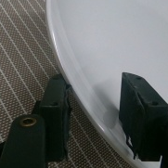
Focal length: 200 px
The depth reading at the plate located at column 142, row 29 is 0.182 metres.
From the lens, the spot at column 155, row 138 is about 0.076 metres away.
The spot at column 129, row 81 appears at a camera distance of 0.091 metres.
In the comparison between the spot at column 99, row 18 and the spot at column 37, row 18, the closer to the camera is the spot at column 99, row 18.
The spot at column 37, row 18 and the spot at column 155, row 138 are 0.200 metres apart.
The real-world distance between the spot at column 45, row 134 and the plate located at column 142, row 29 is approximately 0.150 metres.
